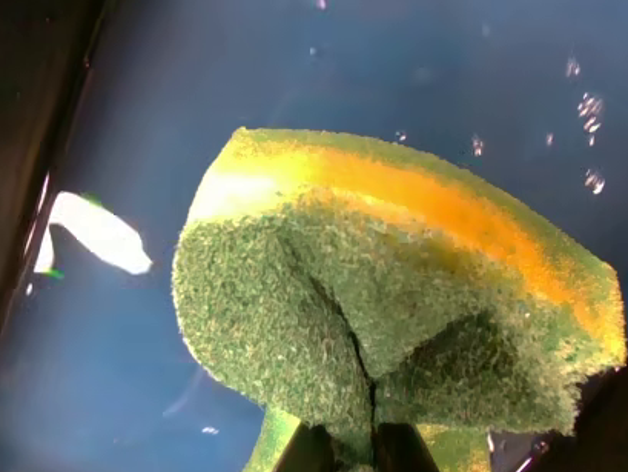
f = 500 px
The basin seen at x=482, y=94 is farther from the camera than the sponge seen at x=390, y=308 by 51 mm.
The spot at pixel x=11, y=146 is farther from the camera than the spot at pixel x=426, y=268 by 60 mm.
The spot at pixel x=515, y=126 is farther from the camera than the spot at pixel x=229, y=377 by 42 mm.
